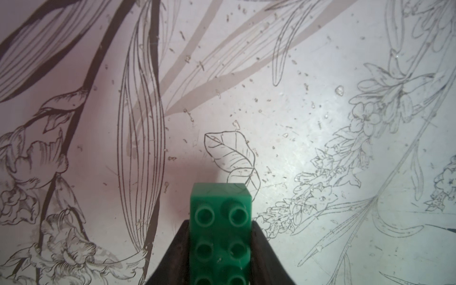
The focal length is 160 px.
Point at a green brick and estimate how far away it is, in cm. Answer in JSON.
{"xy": [220, 202], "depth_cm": 8.2}
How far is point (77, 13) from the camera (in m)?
0.097
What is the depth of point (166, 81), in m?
0.106
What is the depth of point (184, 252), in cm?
7.4
